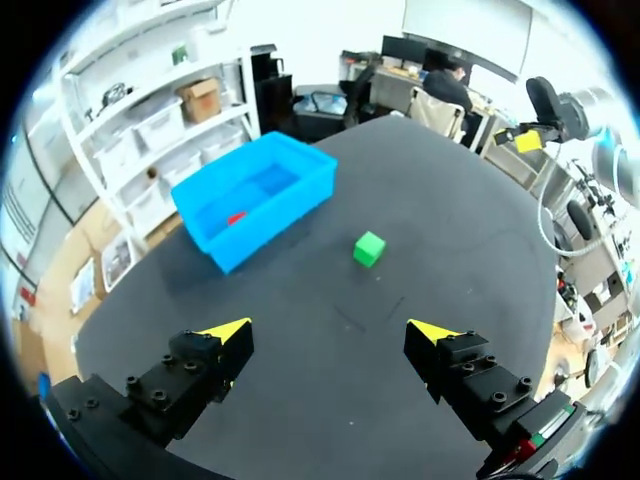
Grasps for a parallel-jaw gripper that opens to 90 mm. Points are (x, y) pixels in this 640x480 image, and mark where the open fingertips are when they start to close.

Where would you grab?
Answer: [[352, 242], [383, 263]]

